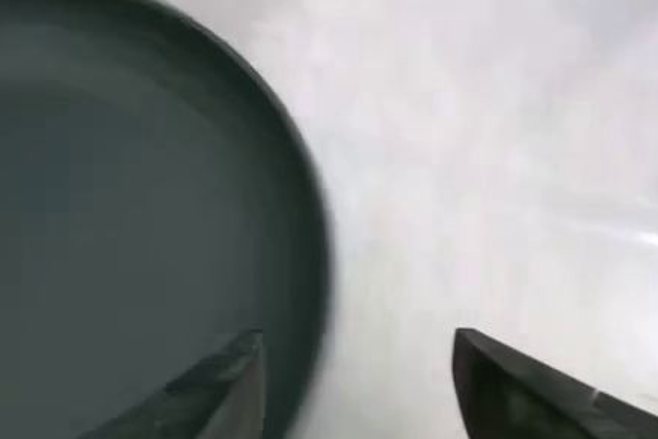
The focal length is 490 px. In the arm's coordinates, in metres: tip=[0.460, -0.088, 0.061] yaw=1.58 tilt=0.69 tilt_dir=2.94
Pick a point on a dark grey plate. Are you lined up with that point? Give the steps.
Dark grey plate: pixel (39, 222)
Spot straight below the gripper: (320, 379)
Gap right in the image ≈ -0.092 m
Gap up in the image ≈ 0.047 m
Image right, in the arm's axes = (cos(yaw), sin(yaw)) = (cos(1.58), sin(1.58)) = (-0.009, 1.000)
Image up, in the arm's axes = (-sin(yaw), cos(yaw)) = (-1.000, -0.009)
Move = gap right × image right + gap up × image up = -0.092 × (-0.009, 1.000) + 0.047 × (-1.000, -0.009) = (-0.046, -0.092) m
Target = tip + move = (0.460, -0.088) + (-0.046, -0.092) = (0.414, -0.180) m
Length of the move = √((-0.046)² + (-0.092)²) = 0.103 m
Lined up (within 0.02 m)? 0.103 ≥ 0.02, so no
